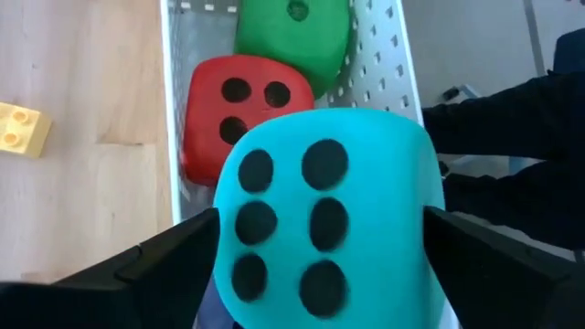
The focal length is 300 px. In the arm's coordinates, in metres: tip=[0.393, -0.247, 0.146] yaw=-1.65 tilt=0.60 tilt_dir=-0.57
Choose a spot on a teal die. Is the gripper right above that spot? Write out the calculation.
Teal die: pixel (329, 219)
Going straight down, the gripper lands at: (322, 218)
Error right in the image ≈ -0.004 m
Error up in the image ≈ 0.000 m
Image right, in the arm's axes = (cos(yaw), sin(yaw)) = (cos(-1.65), sin(-1.65)) = (-0.079, -0.997)
Image up, in the arm's axes = (-sin(yaw), cos(yaw)) = (0.997, -0.079)
Move = error right × image right + error up × image up = -0.004 × (-0.079, -0.997) + 0.000 × (0.997, -0.079) = (0.000, 0.004) m
New position = tip + move = (0.393, -0.247) + (0.000, 0.004) = (0.393, -0.243) m
Distance to move = √(0.000² + 0.004²) = 0.004 m
Lined up (within 0.02 m)? 0.004 < 0.02, so yes
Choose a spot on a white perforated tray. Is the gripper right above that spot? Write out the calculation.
White perforated tray: pixel (393, 63)
Going straight down, the gripper lands at: (322, 218)
Error right in the image ≈ 0.071 m
Error up in the image ≈ 0.099 m
Image right, in the arm's axes = (cos(yaw), sin(yaw)) = (cos(-1.65), sin(-1.65)) = (-0.079, -0.997)
Image up, in the arm's axes = (-sin(yaw), cos(yaw)) = (0.997, -0.079)
Move = error right × image right + error up × image up = 0.071 × (-0.079, -0.997) + 0.099 × (0.997, -0.079) = (0.093, -0.079) m
New position = tip + move = (0.393, -0.247) + (0.093, -0.079) = (0.486, -0.326) m
Distance to move = √(0.093² + (-0.079)²) = 0.122 m
Lined up (within 0.02 m)? 0.122 ≥ 0.02, so no
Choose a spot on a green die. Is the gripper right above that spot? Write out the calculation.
Green die: pixel (292, 33)
Going straight down, the gripper lands at: (322, 218)
Error right in the image ≈ 0.012 m, ignoring height (the point only appears left of the landing spot because of the viewpoint)
Error up in the image ≈ 0.126 m
Image right, in the arm's axes = (cos(yaw), sin(yaw)) = (cos(-1.65), sin(-1.65)) = (-0.079, -0.997)
Image up, in the arm's axes = (-sin(yaw), cos(yaw)) = (0.997, -0.079)
Move = error right × image right + error up × image up = 0.012 × (-0.079, -0.997) + 0.126 × (0.997, -0.079) = (0.125, -0.022) m
New position = tip + move = (0.393, -0.247) + (0.125, -0.022) = (0.518, -0.269) m
Distance to move = √(0.125² + (-0.022)²) = 0.127 m
Lined up (within 0.02 m)? 0.127 ≥ 0.02, so no
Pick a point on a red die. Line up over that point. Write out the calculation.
Red die: pixel (242, 115)
Going straight down, the gripper lands at: (322, 218)
Error right in the image ≈ -0.021 m
Error up in the image ≈ 0.062 m
Image right, in the arm's axes = (cos(yaw), sin(yaw)) = (cos(-1.65), sin(-1.65)) = (-0.079, -0.997)
Image up, in the arm's axes = (-sin(yaw), cos(yaw)) = (0.997, -0.079)
Move = error right × image right + error up × image up = -0.021 × (-0.079, -0.997) + 0.062 × (0.997, -0.079) = (0.063, 0.016) m
New position = tip + move = (0.393, -0.247) + (0.063, 0.016) = (0.456, -0.231) m
Distance to move = √(0.063² + 0.016²) = 0.065 m
Already lined up (within 0.02 m)? 0.065 ≥ 0.02, so no
